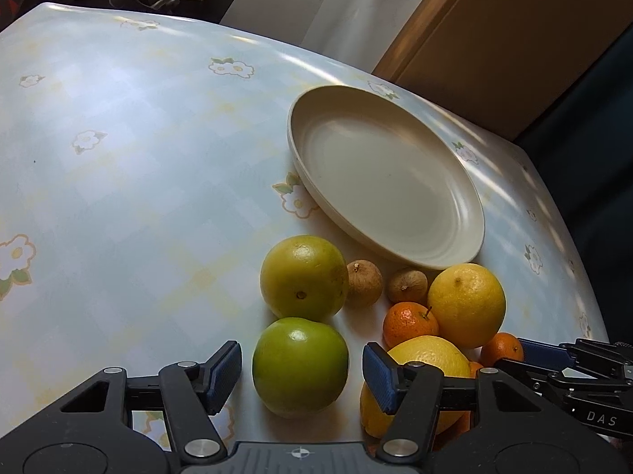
Between the claim that the large round yellow citrus fruit seen at x=466, y=298 is further left than the green apple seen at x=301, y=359 and the claim that the green apple is further left than the large round yellow citrus fruit seen at x=466, y=298, which is correct, the second claim or the first claim? Answer: The second claim.
From the camera's spot, on which side of the green apple should I tell someone to look for the large round yellow citrus fruit seen at x=466, y=298, left or right? Answer: Right.
Would a depth camera at this viewpoint give the large round yellow citrus fruit seen at x=466, y=298 a lesser depth reading than the green apple? Answer: No.
